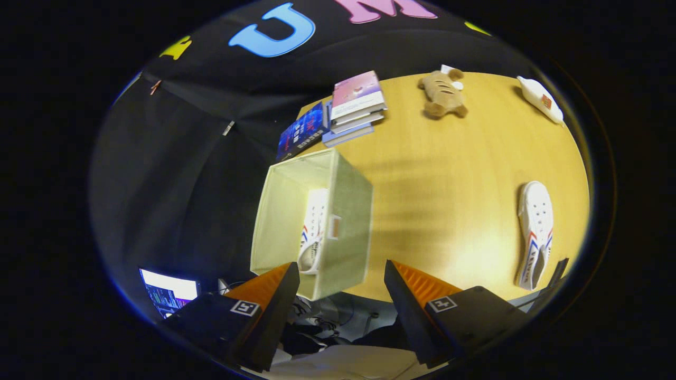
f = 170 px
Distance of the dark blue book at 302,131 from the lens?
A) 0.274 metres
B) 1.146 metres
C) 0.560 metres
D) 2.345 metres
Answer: C) 0.560 metres
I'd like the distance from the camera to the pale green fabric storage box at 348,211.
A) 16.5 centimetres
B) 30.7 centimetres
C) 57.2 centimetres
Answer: B) 30.7 centimetres
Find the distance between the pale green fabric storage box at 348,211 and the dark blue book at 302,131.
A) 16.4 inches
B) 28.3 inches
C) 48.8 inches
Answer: A) 16.4 inches
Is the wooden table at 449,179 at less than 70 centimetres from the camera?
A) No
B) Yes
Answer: B) Yes
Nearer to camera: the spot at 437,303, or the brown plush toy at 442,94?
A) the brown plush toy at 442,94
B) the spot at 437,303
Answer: B) the spot at 437,303
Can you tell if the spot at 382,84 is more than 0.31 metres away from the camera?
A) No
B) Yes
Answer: B) Yes
